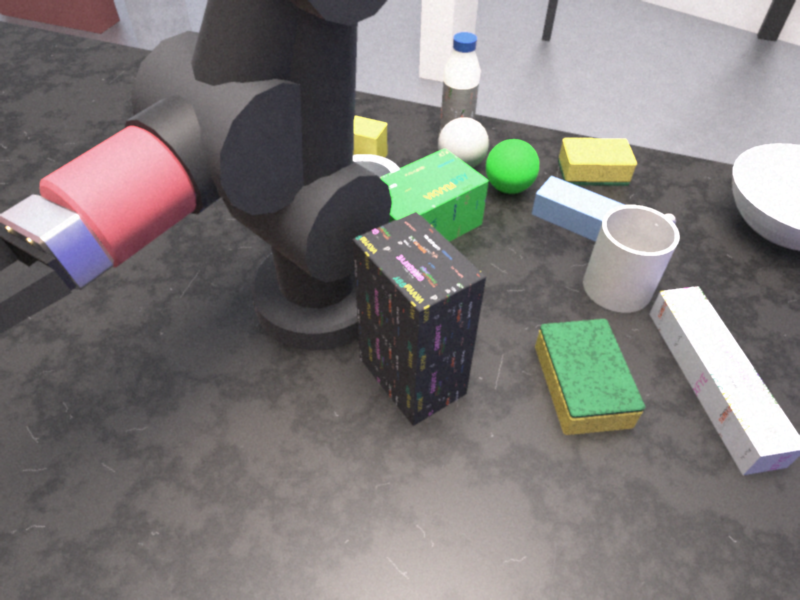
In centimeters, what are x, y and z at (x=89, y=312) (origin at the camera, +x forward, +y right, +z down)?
(66.1, -33.2, 1.3)

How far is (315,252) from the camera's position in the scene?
1.718 feet

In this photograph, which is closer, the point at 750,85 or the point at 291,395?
the point at 291,395

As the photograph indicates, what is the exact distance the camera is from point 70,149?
2.809 ft

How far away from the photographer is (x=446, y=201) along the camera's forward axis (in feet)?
2.252

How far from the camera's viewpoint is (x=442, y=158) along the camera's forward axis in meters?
0.738

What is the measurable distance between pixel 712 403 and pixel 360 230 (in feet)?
1.194

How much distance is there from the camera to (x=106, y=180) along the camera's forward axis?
0.407 metres

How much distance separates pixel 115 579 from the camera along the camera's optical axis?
1.580 feet

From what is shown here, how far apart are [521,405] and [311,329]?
216 millimetres

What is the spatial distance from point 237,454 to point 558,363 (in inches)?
12.04

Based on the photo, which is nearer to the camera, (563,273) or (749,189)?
(563,273)

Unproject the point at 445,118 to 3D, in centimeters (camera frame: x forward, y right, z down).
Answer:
(85.4, 6.3, -25.1)

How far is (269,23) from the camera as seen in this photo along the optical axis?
16.31 inches

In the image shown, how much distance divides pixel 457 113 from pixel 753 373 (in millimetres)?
486

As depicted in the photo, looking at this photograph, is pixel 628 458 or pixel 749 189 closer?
pixel 628 458

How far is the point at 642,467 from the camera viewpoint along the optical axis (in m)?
0.550
